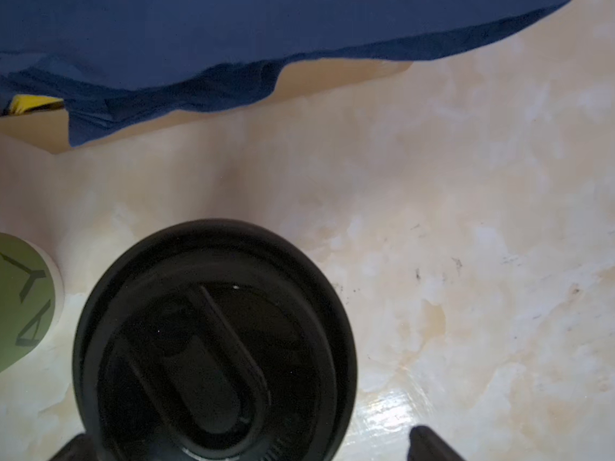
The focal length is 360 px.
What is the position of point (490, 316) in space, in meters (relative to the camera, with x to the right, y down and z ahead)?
(0.100, 0.045, 0.220)

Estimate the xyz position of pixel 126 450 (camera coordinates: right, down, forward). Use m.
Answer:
(-0.053, 0.059, 0.096)

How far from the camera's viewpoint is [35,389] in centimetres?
18.5

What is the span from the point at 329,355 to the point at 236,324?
0.028 m

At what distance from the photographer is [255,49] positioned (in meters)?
0.126

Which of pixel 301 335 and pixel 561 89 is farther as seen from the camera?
pixel 561 89

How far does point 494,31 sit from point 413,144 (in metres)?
0.077

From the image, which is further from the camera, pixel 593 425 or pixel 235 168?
pixel 593 425

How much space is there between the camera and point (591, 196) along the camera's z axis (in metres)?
0.228

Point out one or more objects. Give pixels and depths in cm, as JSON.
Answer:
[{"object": "navy napkin", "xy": [252, 8], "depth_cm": 12.8}]

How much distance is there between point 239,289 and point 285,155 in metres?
0.119

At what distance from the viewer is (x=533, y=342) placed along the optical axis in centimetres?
22.2

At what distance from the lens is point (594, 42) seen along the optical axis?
0.754 ft

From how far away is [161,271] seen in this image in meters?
0.097

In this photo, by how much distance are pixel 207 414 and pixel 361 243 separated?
5.24 inches

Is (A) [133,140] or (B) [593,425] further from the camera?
(B) [593,425]

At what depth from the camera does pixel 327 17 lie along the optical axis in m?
0.130

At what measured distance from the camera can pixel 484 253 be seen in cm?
22.0
